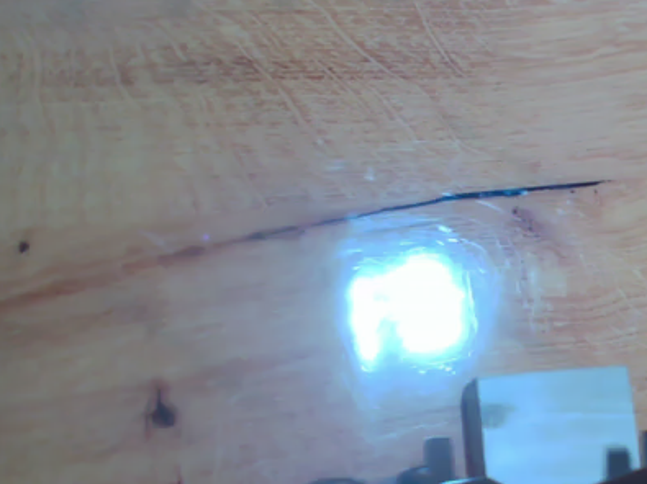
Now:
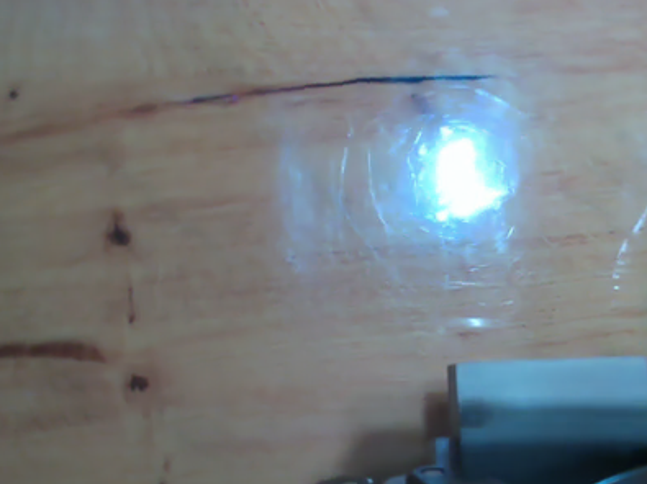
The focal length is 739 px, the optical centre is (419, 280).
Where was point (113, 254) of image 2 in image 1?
[156, 438]
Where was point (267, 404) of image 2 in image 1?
out of view
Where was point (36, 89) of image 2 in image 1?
[54, 238]
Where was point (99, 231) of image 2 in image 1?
[137, 410]
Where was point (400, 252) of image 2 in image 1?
hidden
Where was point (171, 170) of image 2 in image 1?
[226, 325]
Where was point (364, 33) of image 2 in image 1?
[450, 144]
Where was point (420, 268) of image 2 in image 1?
hidden
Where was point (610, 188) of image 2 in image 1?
out of view
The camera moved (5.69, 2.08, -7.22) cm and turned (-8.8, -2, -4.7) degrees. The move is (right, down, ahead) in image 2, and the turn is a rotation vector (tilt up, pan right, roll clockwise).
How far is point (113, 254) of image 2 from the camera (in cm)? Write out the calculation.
In image 1: (156, 438)
Lens distortion: small
Corrected for the turn = (156, 438) rotated by (8.8, 2, 4.7) degrees = (182, 301)
Disparity in x = 182 - 113 = 69 px
Pixels from centre = 182 - 419 = -237 px
Depth = (focal length * move right - pixels from centre * move ahead) / disparity = (739 * 5.69 - (-237) * (-7.22)) / 69 = (4204.91 - 1711.14) / 69 = 2493.77 / 69 = 36.1 cm
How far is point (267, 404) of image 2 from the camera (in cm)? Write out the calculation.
In image 1: out of view, so can't triangulate
Depth: about 36.3 cm
